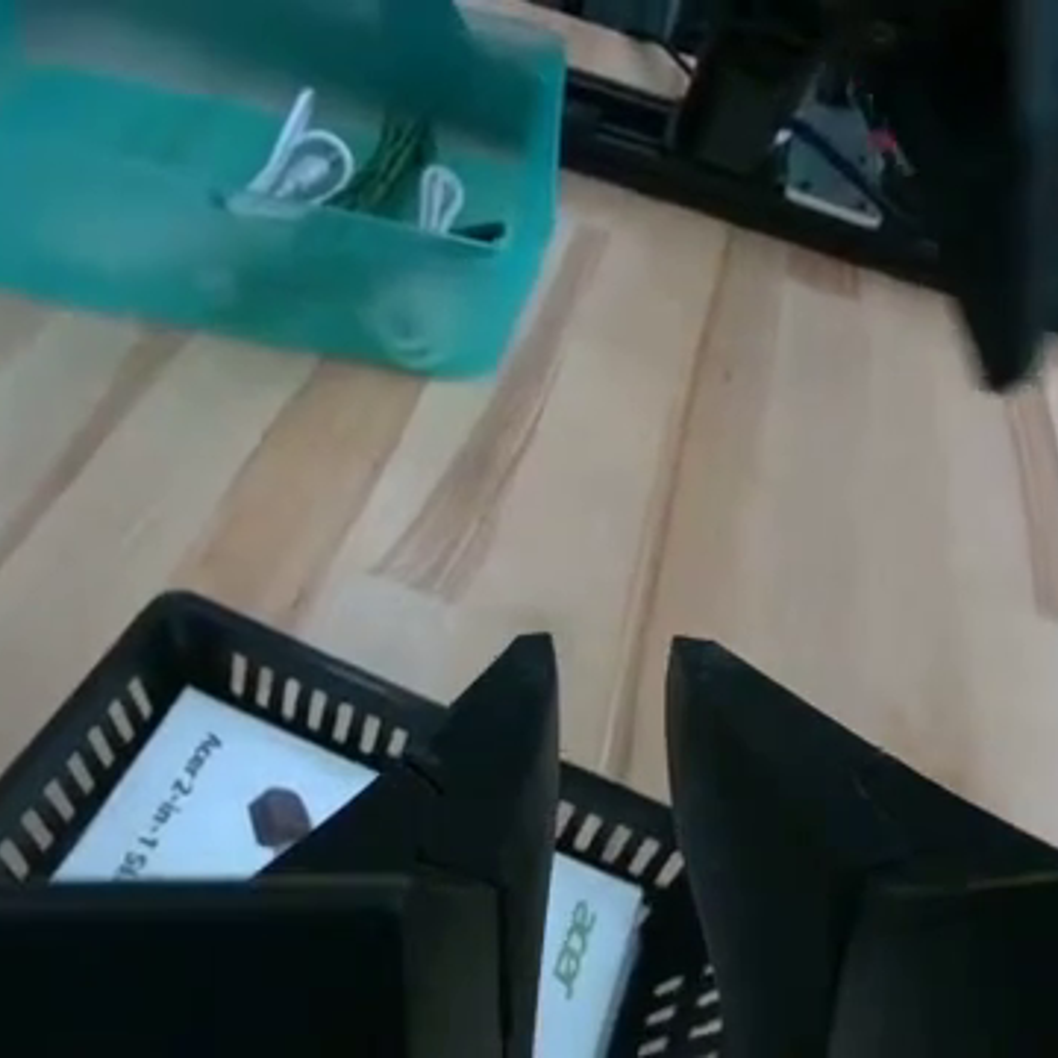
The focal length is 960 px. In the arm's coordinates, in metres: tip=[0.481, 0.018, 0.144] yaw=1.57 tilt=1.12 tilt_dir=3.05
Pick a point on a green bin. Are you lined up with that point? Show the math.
Green bin: pixel (456, 239)
Spot straight below the gripper: (469, 1051)
Gap right in the image ≈ -0.023 m
Gap up in the image ≈ 0.226 m
Image right, in the arm's axes = (cos(yaw), sin(yaw)) = (cos(1.57), sin(1.57)) = (0.001, 1.000)
Image up, in the arm's axes = (-sin(yaw), cos(yaw)) = (-1.000, 0.001)
Move = gap right · image right + gap up · image up = -0.023 · (0.001, 1.000) + 0.226 · (-1.000, 0.001) = (-0.226, -0.023) m
Goal = tip + move = (0.481, 0.018) + (-0.226, -0.023) = (0.255, -0.005) m
Distance to move = √((-0.226)² + (-0.023)²) = 0.227 m
Lined up (within 0.02 m)? 0.227 ≥ 0.02, so no
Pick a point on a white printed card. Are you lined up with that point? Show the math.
White printed card: pixel (239, 809)
Spot straight below the gripper: (469, 1051)
Gap right in the image ≈ -0.057 m
Gap up in the image ≈ 0.036 m
Image right, in the arm's axes = (cos(yaw), sin(yaw)) = (cos(1.57), sin(1.57)) = (0.001, 1.000)
Image up, in the arm's axes = (-sin(yaw), cos(yaw)) = (-1.000, 0.001)
Move = gap right · image right + gap up · image up = -0.057 · (0.001, 1.000) + 0.036 · (-1.000, 0.001) = (-0.036, -0.057) m
Goal = tip + move = (0.481, 0.018) + (-0.036, -0.057) = (0.445, -0.039) m
Distance to move = √((-0.036)² + (-0.057)²) = 0.067 m
Lined up (within 0.02 m)? 0.067 ≥ 0.02, so no
